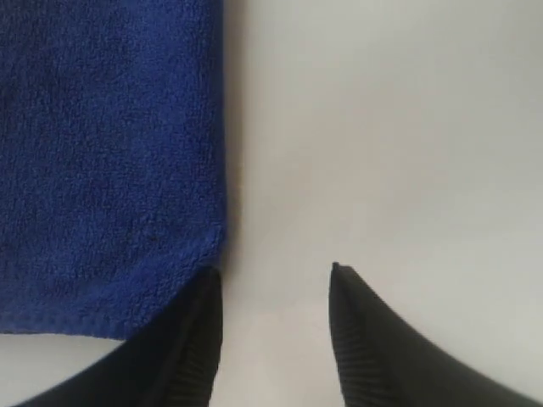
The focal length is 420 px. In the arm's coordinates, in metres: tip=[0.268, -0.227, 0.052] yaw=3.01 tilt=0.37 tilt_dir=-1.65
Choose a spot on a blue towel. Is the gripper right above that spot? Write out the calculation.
Blue towel: pixel (111, 153)
Going straight down, the gripper lands at: (276, 264)
Error right in the image ≈ -0.064 m
Error up in the image ≈ 0.044 m
Image right, in the arm's axes = (cos(yaw), sin(yaw)) = (cos(3.01), sin(3.01)) = (-0.991, 0.131)
Image up, in the arm's axes = (-sin(yaw), cos(yaw)) = (-0.131, -0.991)
Move = error right · image right + error up · image up = -0.064 · (-0.991, 0.131) + 0.044 · (-0.131, -0.991) = (0.058, -0.052) m
Goal = tip + move = (0.268, -0.227) + (0.058, -0.052) = (0.326, -0.279) m
Distance to move = √(0.058² + (-0.052)²) = 0.078 m
Lined up (within 0.02 m)? 0.078 ≥ 0.02, so no
